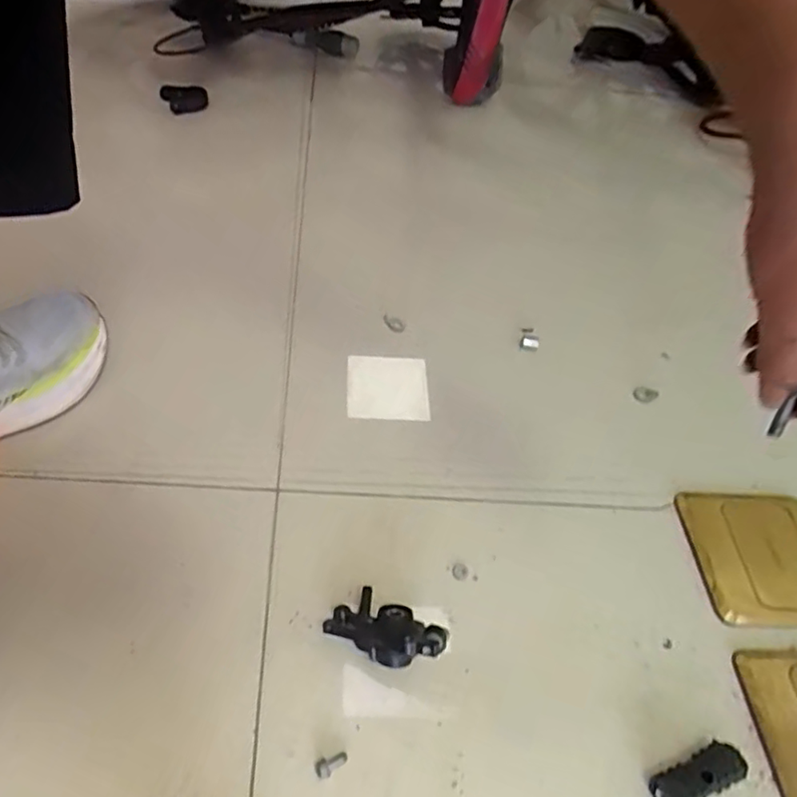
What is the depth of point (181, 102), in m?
0.826
